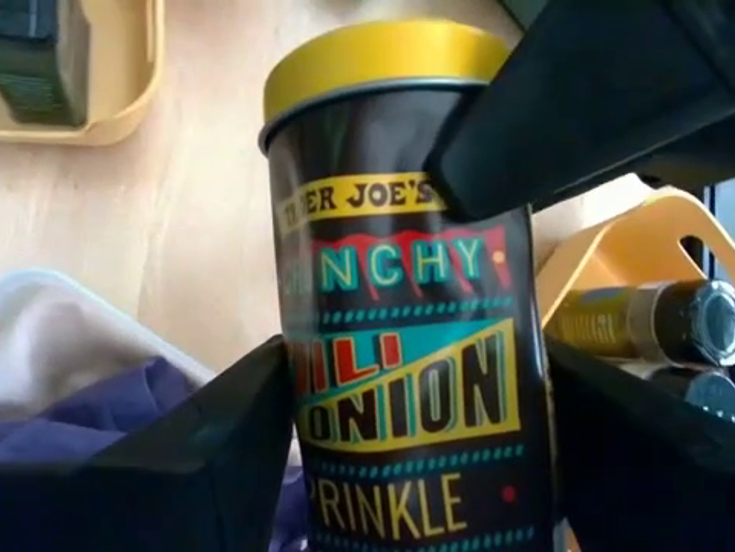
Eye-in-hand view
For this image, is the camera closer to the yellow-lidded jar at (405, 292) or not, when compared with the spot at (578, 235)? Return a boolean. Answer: True
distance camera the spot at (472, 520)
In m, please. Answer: Looks like 0.071 m.
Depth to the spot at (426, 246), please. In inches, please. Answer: That's 2.9 in.
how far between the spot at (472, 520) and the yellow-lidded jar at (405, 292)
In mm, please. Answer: Best guess: 34 mm.
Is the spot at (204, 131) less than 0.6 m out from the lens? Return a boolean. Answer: True
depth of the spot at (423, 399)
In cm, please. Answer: Roughly 7.2 cm.
